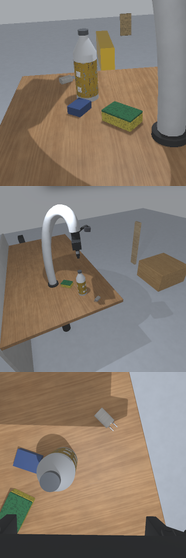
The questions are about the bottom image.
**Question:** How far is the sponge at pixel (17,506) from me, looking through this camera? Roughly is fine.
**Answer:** 48 cm or so.

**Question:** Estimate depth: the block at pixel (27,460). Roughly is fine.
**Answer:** Depth: 48 cm.

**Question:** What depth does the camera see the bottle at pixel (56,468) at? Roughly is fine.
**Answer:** Estimated at 32 cm.

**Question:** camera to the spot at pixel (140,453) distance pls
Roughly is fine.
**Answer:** About 51 cm.

